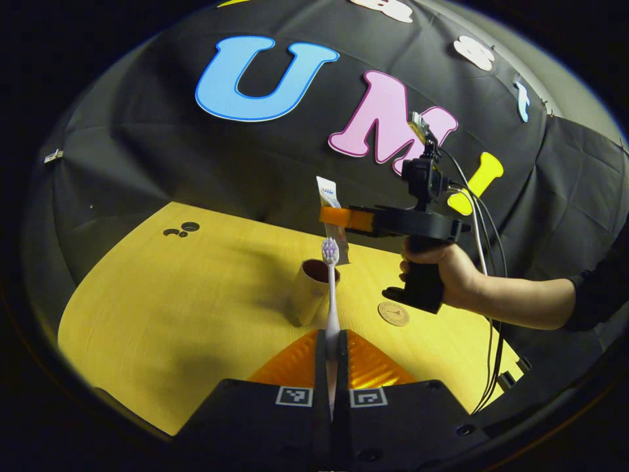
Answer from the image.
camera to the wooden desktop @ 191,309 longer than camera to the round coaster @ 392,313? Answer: nope
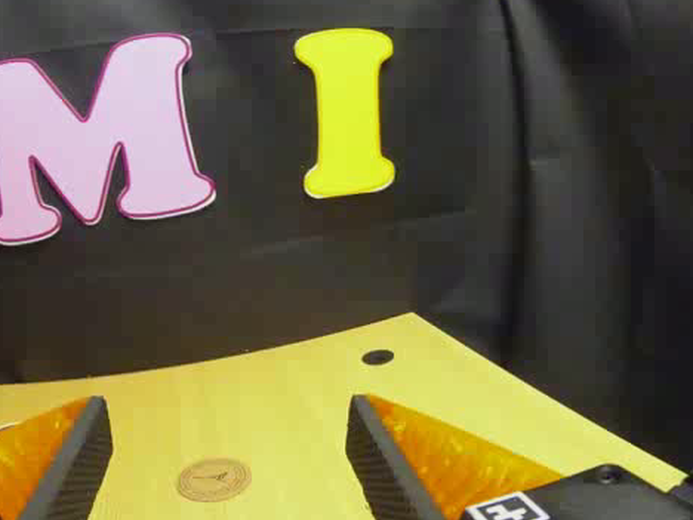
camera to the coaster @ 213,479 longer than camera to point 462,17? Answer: nope
